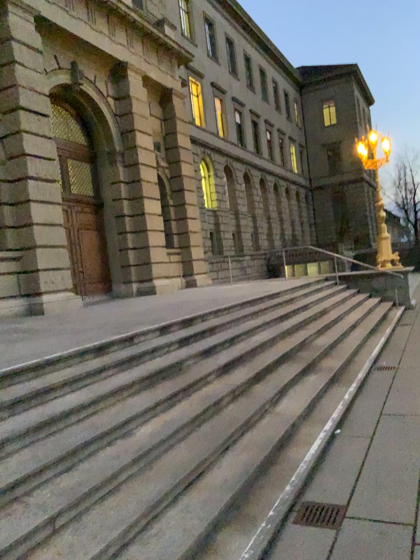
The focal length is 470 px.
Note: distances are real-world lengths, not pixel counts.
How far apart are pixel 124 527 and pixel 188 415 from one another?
4.52ft

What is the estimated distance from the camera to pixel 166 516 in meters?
2.77

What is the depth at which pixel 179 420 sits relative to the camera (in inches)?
149

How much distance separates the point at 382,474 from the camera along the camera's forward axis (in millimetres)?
3631

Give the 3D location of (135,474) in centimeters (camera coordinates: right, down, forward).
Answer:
(-49, 134, 312)

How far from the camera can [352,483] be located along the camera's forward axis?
3.52 m

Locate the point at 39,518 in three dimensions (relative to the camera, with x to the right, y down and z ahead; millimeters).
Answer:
(-918, 1323, 2520)

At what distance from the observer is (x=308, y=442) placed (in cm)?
423

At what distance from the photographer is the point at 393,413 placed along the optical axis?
4.86m

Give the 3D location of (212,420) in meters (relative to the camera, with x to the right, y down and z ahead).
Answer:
(0.03, 1.27, 4.03)

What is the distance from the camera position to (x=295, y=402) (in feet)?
15.6

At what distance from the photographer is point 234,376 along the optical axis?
4.83 metres

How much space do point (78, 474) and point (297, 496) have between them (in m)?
1.58

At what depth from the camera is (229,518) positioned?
2973 mm
